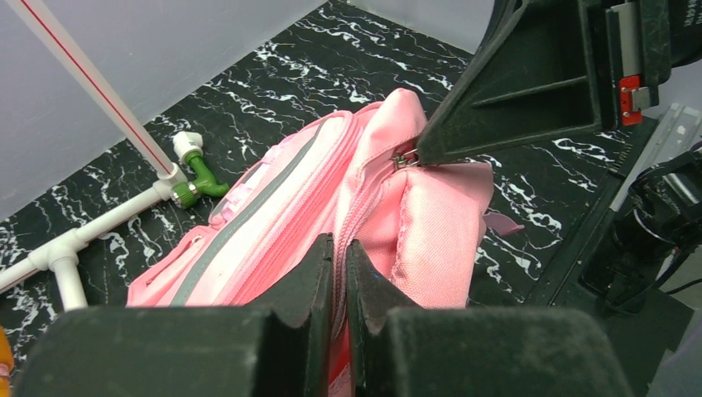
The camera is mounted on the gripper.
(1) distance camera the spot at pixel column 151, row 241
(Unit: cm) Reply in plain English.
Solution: The spot at pixel column 151, row 241 sits 54.4 centimeters from the camera.
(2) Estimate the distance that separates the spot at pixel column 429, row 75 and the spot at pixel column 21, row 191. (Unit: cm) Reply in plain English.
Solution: Measured point to point, the spot at pixel column 429, row 75 and the spot at pixel column 21, row 191 are 75.0 centimeters apart.
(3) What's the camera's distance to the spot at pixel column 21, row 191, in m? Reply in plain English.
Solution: The z-distance from the camera to the spot at pixel column 21, row 191 is 0.594 meters.
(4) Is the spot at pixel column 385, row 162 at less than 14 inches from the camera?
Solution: Yes
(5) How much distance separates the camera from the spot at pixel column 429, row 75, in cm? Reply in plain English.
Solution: The spot at pixel column 429, row 75 appears at a camera distance of 69.3 centimeters.
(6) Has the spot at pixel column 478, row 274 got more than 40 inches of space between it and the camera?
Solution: No
